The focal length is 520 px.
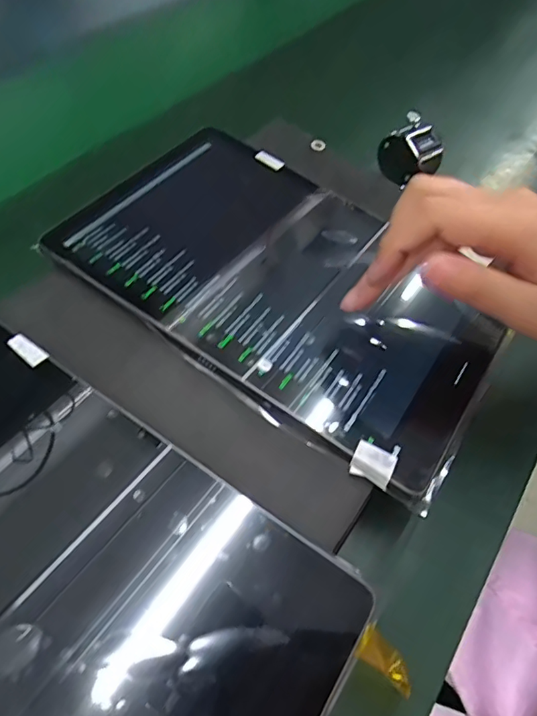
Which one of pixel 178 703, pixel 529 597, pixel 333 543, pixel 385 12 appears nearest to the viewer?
pixel 178 703

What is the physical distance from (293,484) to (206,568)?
57mm

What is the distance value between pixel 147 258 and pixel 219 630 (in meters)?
0.20

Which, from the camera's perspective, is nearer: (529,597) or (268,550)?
(268,550)

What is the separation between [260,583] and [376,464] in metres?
0.08

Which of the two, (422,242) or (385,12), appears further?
(385,12)

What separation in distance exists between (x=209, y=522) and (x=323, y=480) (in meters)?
0.06

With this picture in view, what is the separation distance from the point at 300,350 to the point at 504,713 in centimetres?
24.8

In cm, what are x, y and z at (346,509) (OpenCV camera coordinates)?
(3.7, 7.1, 24.3)

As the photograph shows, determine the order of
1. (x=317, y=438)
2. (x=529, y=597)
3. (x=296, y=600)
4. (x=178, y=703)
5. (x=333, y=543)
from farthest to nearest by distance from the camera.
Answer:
1. (x=529, y=597)
2. (x=317, y=438)
3. (x=333, y=543)
4. (x=296, y=600)
5. (x=178, y=703)

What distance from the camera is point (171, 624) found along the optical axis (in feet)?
0.66

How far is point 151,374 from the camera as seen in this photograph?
265 millimetres

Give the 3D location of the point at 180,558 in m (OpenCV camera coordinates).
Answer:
(-0.037, 0.083, 0.215)

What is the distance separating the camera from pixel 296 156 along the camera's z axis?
40.8 cm

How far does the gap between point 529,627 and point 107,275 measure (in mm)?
361

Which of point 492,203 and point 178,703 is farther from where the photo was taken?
point 492,203

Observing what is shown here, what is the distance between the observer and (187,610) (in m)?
0.20

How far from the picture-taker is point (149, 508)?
0.23 metres

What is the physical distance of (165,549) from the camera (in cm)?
21.6

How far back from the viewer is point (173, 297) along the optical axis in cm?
28.9

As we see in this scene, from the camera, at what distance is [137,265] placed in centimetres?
30.0

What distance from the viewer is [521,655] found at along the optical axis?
0.34 metres

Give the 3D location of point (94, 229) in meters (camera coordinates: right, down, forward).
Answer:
(-0.104, -0.077, 0.309)
